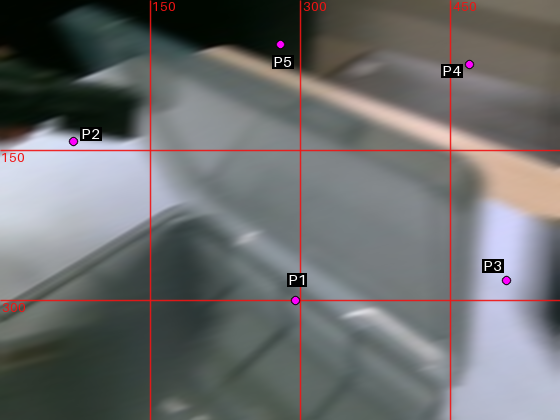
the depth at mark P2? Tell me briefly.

From the viewpoint of this photo, mark P2 is 46.3 centimetres away.

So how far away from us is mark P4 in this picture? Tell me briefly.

In this image, the depth of mark P4 is roughly 140.0 centimetres.

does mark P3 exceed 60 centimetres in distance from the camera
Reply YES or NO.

NO

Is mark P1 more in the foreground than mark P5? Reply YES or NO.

YES

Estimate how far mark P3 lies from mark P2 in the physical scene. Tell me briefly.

The 3D distance between mark P2 and mark P3 comes to 39.1 centimetres.

